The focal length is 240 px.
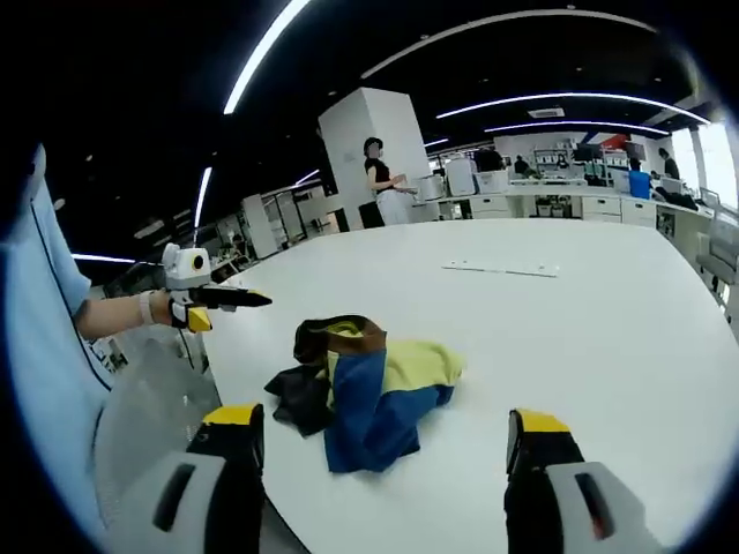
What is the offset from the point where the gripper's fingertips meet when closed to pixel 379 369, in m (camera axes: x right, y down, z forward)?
(-0.014, 0.013, 0.090)

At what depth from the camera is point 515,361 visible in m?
0.262

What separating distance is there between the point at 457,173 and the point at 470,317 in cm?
236.2

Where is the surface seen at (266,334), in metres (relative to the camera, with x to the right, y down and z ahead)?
(-0.270, 0.089, 0.517)

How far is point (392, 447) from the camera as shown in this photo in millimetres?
187

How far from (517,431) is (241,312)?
831 millimetres

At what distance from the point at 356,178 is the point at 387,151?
23.51 inches

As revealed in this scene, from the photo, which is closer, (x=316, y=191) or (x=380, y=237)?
(x=380, y=237)

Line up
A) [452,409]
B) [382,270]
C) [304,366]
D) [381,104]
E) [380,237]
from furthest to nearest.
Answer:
1. [381,104]
2. [380,237]
3. [382,270]
4. [304,366]
5. [452,409]

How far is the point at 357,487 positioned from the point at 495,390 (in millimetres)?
177

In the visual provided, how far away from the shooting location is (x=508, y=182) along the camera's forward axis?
2.177m

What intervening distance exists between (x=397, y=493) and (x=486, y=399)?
135mm

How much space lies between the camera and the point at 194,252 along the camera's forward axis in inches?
12.14

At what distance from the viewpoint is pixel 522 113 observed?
388.7 centimetres

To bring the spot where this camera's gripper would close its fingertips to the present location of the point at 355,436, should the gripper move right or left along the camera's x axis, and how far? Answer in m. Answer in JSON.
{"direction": "left", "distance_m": 0.034}

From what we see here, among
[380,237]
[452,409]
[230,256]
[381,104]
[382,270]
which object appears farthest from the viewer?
[230,256]

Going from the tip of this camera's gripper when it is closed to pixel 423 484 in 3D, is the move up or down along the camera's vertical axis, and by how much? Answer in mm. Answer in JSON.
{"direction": "down", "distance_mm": 108}

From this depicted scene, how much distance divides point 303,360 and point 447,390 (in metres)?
0.181

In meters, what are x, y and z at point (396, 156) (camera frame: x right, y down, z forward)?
(0.185, -1.790, 2.751)

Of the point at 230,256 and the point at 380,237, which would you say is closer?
the point at 380,237

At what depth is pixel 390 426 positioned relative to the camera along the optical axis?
19.3 centimetres

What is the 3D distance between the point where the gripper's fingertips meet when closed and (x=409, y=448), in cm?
11.7

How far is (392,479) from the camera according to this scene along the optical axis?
17.5 centimetres

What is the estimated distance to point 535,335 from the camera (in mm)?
291

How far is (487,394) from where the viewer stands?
0.235 m

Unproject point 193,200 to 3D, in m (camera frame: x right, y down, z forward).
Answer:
(-4.226, -2.149, 3.921)

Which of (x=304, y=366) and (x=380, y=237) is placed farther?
(x=380, y=237)
